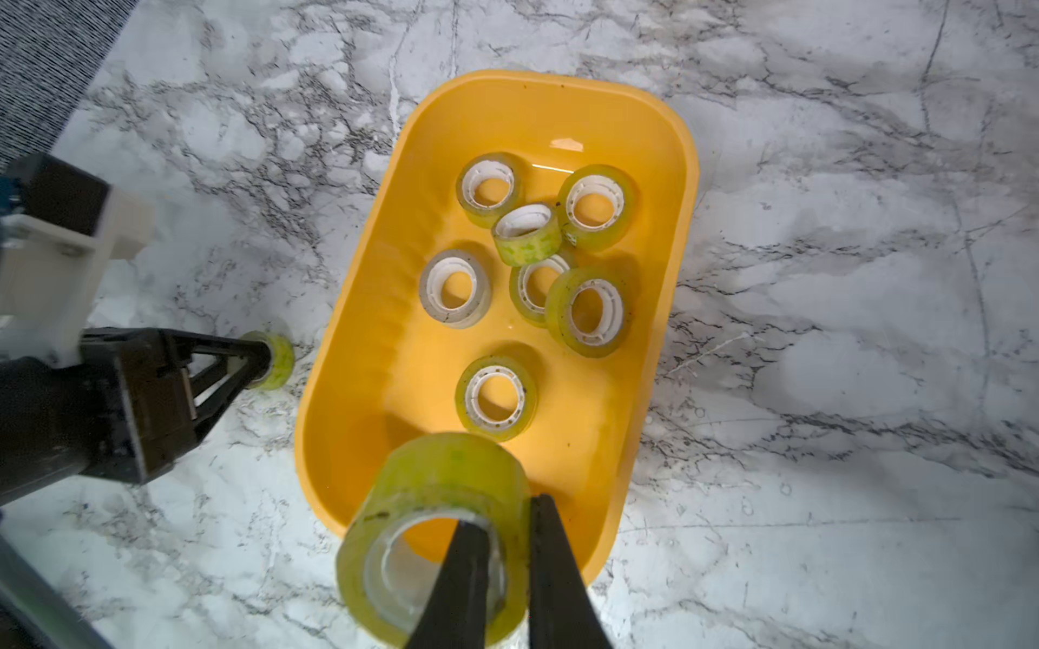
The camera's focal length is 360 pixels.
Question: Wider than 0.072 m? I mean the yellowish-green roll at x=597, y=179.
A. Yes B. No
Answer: B

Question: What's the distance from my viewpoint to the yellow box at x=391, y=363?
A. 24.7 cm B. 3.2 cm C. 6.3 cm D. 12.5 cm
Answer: A

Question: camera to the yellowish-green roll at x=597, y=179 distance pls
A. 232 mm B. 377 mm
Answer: A

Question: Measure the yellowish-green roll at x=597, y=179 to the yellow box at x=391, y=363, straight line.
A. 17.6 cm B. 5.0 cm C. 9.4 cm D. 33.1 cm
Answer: A

